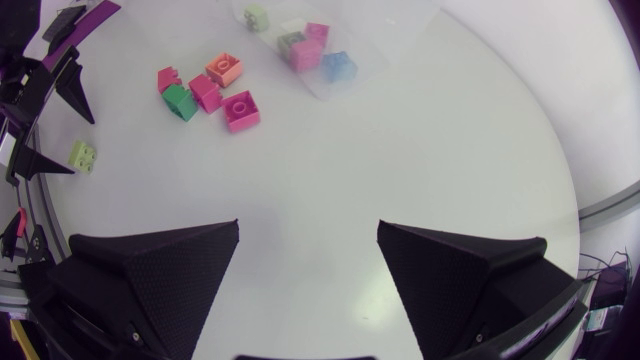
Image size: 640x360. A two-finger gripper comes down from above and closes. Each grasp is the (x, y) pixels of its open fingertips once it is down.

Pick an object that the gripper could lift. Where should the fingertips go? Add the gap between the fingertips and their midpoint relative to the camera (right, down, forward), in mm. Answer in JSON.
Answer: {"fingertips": [[217, 126], [265, 107]], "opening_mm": 54, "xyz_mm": [-72, -54, 225]}

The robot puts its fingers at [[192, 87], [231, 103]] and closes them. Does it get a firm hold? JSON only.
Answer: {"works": true}

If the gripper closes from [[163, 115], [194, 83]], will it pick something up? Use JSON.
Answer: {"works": true}

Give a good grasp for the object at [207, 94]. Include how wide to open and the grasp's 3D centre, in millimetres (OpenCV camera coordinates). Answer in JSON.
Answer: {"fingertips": [[160, 106], [219, 88]], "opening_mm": 76, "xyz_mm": [-139, -81, 224]}

